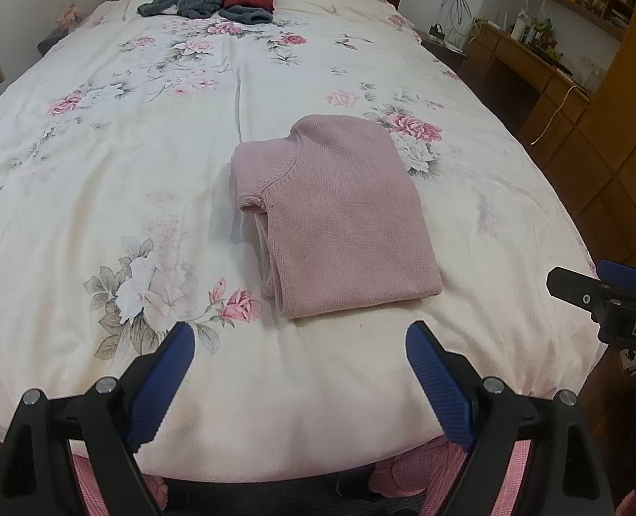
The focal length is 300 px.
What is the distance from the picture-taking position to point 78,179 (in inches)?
13.41

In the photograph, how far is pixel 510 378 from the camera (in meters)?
0.310

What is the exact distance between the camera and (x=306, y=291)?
28.5 centimetres

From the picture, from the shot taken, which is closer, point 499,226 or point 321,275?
point 321,275

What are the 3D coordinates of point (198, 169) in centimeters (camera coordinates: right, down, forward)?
(-18.2, -13.5, 40.9)

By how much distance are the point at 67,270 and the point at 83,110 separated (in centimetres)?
44.1

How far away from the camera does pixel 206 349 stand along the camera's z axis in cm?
27.0

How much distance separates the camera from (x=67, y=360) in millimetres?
216

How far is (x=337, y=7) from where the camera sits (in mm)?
1074

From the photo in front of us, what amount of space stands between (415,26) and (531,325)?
6.685 feet

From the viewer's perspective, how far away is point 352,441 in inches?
9.85

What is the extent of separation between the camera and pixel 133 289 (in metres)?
0.281

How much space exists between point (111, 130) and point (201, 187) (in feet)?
0.866

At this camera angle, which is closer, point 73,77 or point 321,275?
point 321,275

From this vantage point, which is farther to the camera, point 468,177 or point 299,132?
point 468,177

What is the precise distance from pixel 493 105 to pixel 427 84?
1.433m

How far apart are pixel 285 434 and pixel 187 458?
0.099 meters

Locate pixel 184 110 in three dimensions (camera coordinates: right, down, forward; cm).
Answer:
(-26.4, -29.4, 49.2)

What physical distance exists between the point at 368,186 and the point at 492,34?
2.235 m

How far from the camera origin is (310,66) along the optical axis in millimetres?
673

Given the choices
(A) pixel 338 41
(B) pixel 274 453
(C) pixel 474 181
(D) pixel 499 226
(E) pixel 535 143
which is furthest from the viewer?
(E) pixel 535 143

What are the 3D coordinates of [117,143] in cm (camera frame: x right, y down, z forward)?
(-35.3, -20.2, 40.6)

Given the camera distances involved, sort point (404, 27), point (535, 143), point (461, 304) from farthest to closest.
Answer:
point (535, 143), point (404, 27), point (461, 304)
